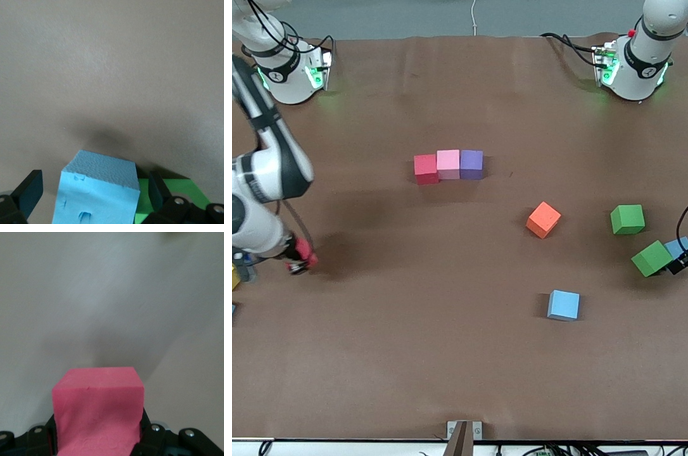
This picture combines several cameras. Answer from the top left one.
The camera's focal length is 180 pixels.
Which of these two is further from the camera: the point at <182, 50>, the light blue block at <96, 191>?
That would be the point at <182, 50>.
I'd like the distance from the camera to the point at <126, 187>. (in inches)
Somewhere near 5 inches.
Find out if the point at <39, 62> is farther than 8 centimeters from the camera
Yes
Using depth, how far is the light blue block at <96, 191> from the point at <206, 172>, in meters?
Somewhere around 0.12 meters.
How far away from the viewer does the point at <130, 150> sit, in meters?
0.19 meters or so.
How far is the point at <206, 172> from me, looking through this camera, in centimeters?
The point at <206, 172> sits about 18 centimeters away.
